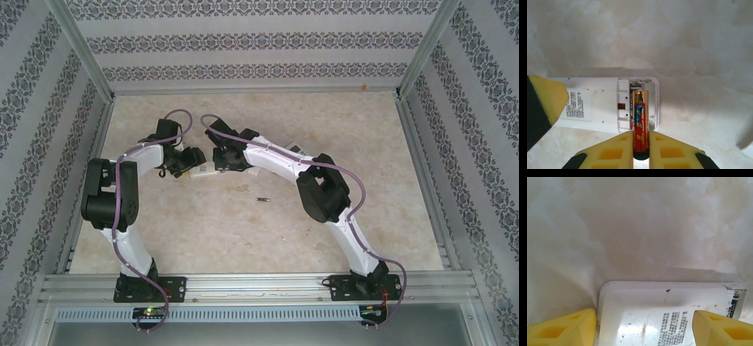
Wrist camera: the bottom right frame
Q1. From the camera, how far is the white remote control seen at (638,298)? Tell me briefly.
A1. Roughly 9.0 centimetres.

Q2. Estimate how far from the lens the point at (542,279) is. Tell me briefly.
A2. That's 8.5 centimetres.

Q3. Estimate the camera's range to the point at (667,191). Tell me briefly.
A3. It's about 10.1 centimetres away.

